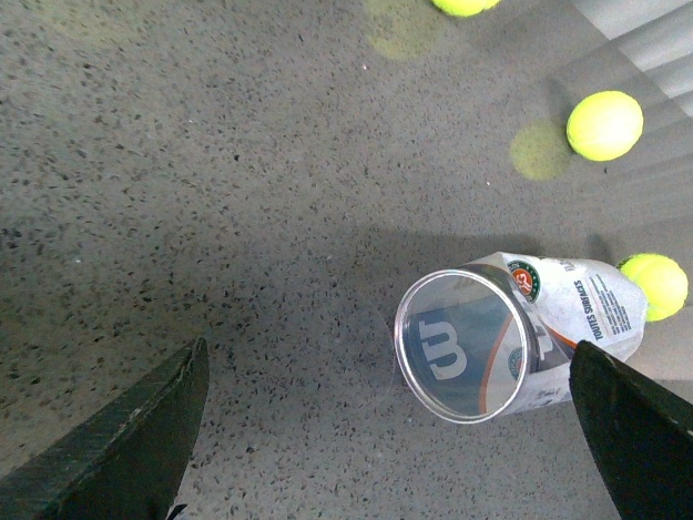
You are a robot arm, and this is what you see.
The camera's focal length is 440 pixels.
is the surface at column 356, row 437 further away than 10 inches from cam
no

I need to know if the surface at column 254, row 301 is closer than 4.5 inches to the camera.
no

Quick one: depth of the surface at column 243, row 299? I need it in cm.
Its depth is about 19.0 centimeters.

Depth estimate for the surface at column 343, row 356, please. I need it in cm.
Roughly 22.0 centimeters.

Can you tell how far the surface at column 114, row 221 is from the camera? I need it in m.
0.163 meters or so.

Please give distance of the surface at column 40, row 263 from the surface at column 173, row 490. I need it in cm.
Roughly 10.1 centimeters in a straight line.

